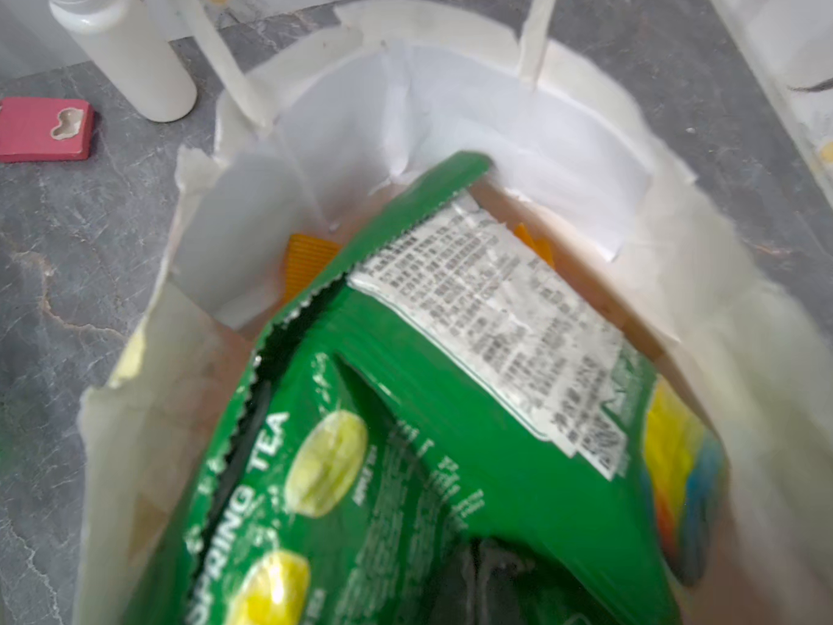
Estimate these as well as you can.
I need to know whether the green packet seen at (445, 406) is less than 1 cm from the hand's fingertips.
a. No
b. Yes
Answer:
a. No
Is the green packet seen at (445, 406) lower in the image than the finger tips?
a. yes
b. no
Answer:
b. no
